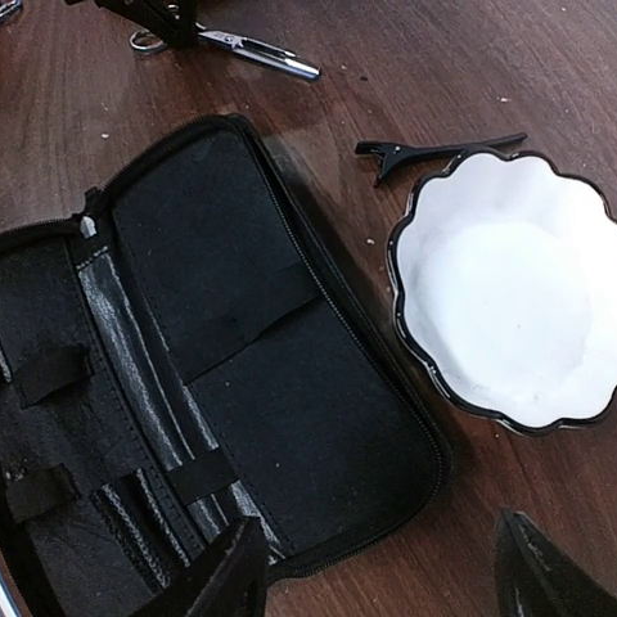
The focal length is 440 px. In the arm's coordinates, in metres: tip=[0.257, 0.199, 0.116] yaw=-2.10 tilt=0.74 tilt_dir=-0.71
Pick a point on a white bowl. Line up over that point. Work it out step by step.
White bowl: pixel (522, 309)
Spot straight below the gripper: (345, 494)
Error right in the picture ≈ 0.093 m
Error up in the picture ≈ 0.089 m
Picture right, in the arm's axes = (cos(yaw), sin(yaw)) = (cos(-2.10), sin(-2.10)) = (-0.505, -0.863)
Picture up, in the arm's axes = (-sin(yaw), cos(yaw)) = (0.863, -0.505)
Move = error right × picture right + error up × picture up = 0.093 × (-0.505, -0.863) + 0.089 × (0.863, -0.505) = (0.030, -0.125) m
Goal = tip + move = (0.257, 0.199) + (0.030, -0.125) = (0.287, 0.074) m
Distance to move = √(0.030² + (-0.125)²) = 0.129 m
Lined up before the move (within 0.02 m)? 0.129 ≥ 0.02, so no
